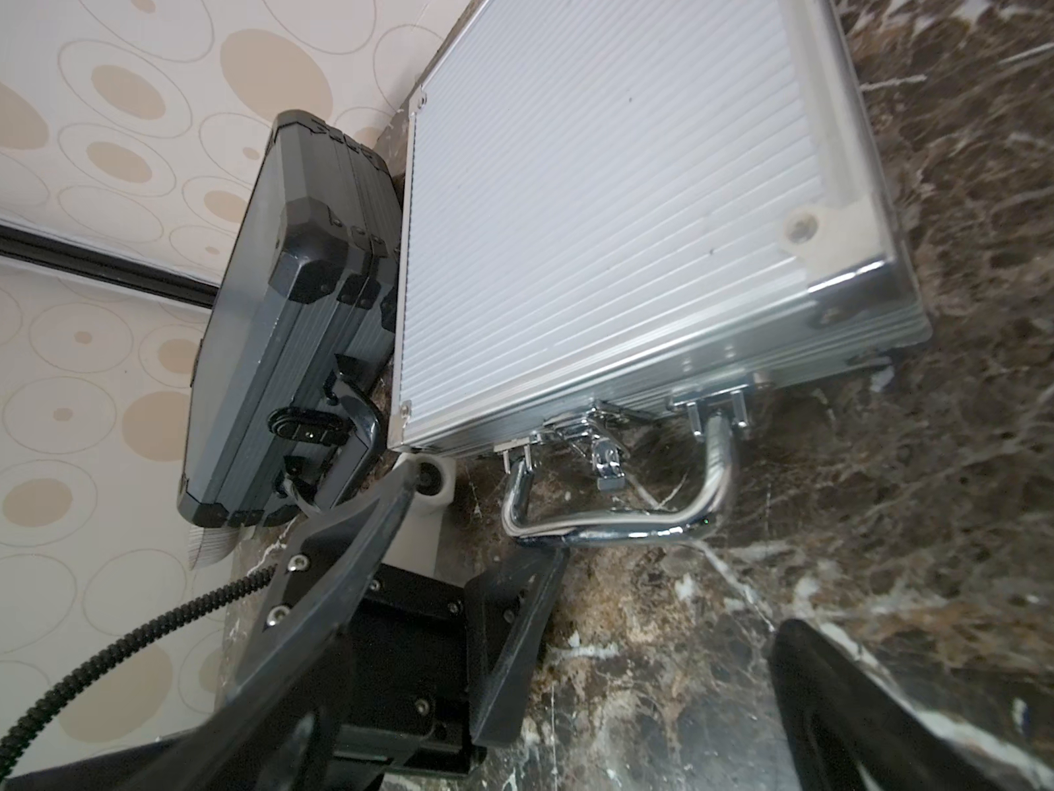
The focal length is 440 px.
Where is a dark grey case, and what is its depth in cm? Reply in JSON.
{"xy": [301, 324], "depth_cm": 31.6}
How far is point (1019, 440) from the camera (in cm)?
11.2
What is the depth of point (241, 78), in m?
0.48
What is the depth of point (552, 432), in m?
0.18
